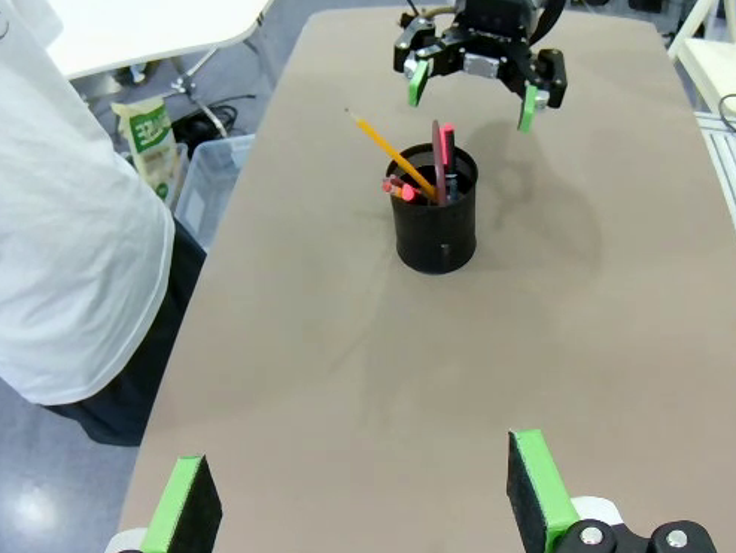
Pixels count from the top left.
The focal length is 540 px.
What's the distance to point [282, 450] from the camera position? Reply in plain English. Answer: I'd estimate 0.450 m.
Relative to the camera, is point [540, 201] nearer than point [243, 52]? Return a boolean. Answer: True
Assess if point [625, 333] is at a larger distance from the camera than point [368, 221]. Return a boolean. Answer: False
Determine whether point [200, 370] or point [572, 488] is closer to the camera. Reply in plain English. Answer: Looks like point [572, 488].
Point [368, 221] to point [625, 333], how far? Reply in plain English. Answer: About 0.290 m.
